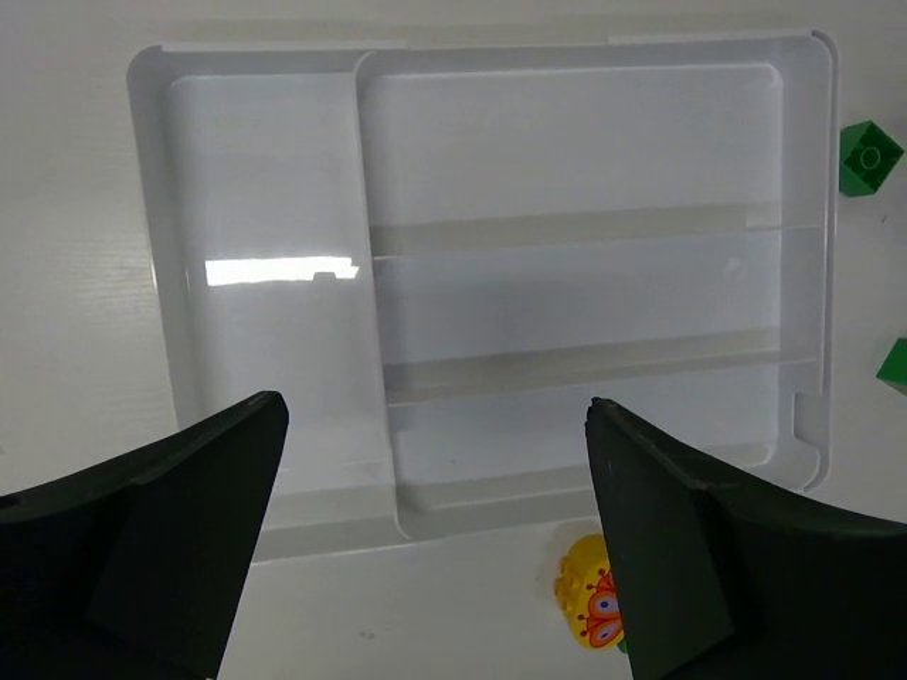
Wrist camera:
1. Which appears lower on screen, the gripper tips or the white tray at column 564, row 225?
In the frame, the gripper tips appear lower than the white tray at column 564, row 225.
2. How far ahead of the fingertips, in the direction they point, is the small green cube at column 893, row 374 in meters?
0.144 m along the approach axis.
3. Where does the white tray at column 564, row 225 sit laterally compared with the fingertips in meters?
My estimate is 0.071 m right.
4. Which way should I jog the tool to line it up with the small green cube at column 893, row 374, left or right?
Confirmed: right.
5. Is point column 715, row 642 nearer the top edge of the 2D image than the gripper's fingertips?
No.
